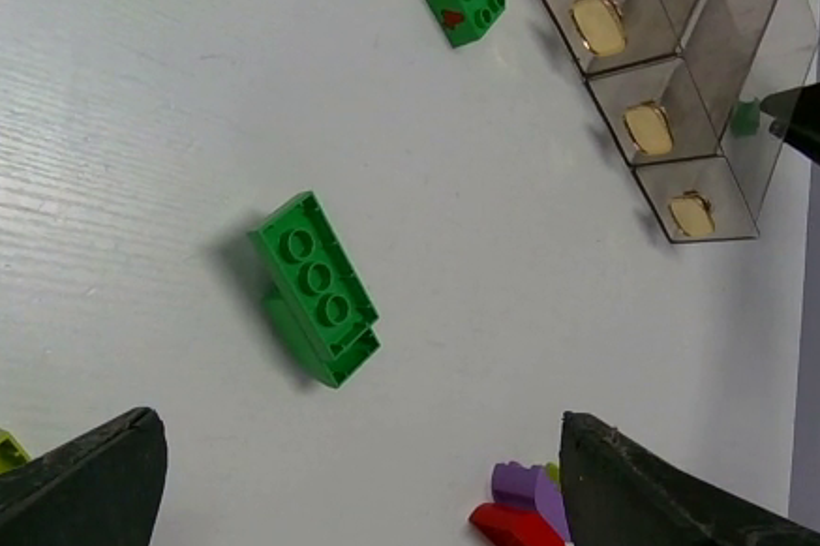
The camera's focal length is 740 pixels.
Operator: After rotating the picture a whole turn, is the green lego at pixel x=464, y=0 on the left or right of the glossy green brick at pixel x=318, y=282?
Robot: Right
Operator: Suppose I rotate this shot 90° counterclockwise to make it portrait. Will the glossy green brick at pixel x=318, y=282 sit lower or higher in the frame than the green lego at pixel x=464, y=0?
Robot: Lower
